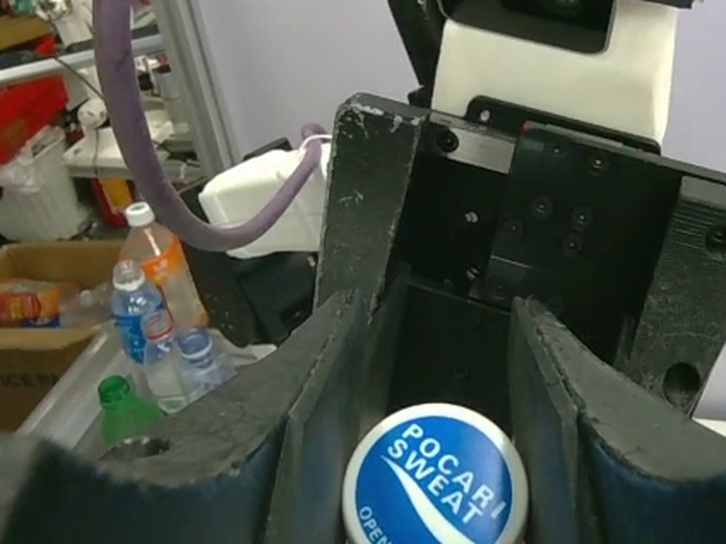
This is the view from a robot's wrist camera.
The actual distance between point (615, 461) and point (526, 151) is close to 11.6 cm.
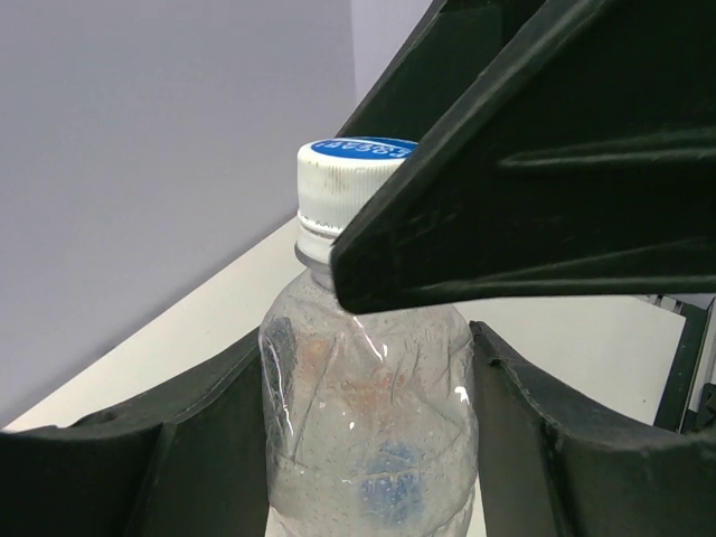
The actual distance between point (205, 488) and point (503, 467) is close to 5.4 cm.
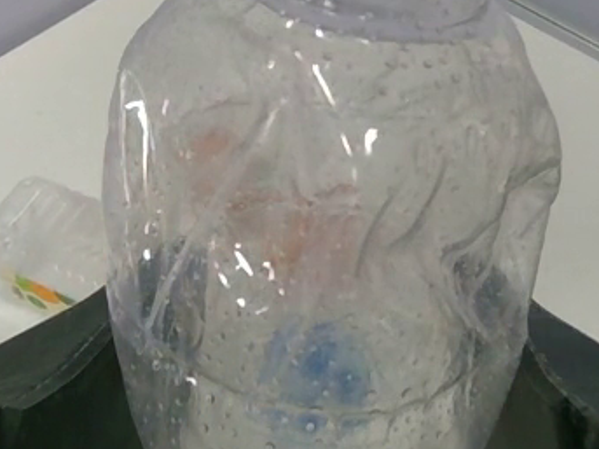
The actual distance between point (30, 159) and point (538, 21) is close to 56.3 cm.
